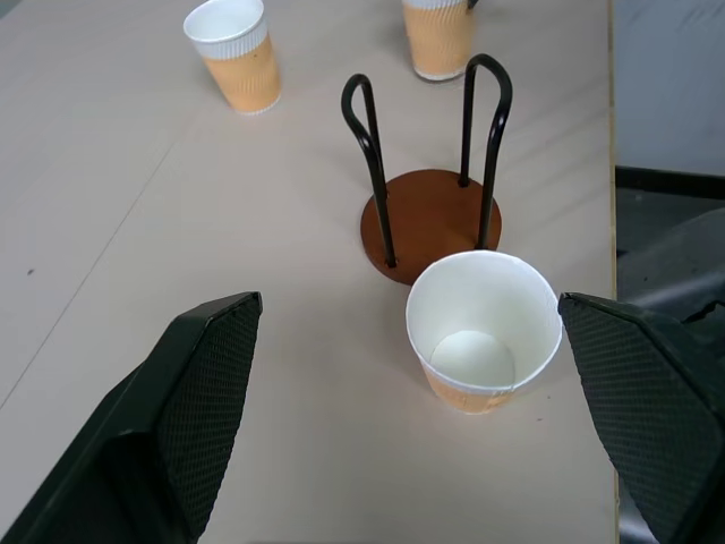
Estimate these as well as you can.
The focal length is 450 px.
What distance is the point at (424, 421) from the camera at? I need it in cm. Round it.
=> 27
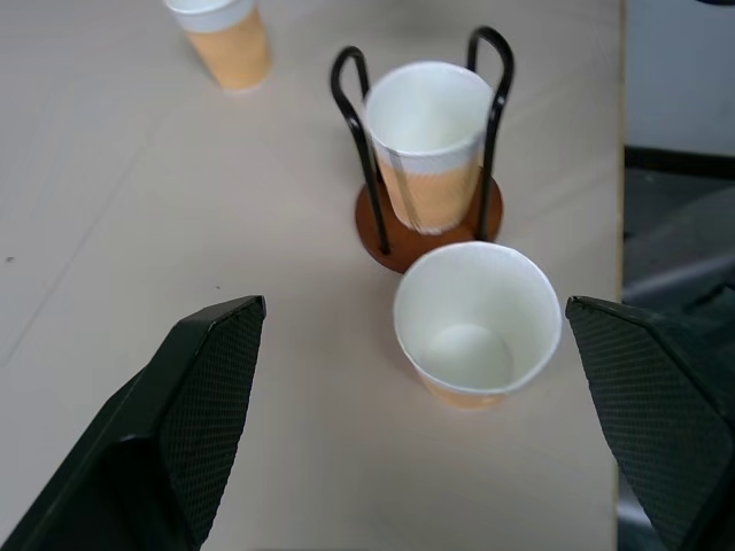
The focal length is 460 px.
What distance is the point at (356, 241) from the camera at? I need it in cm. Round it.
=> 33
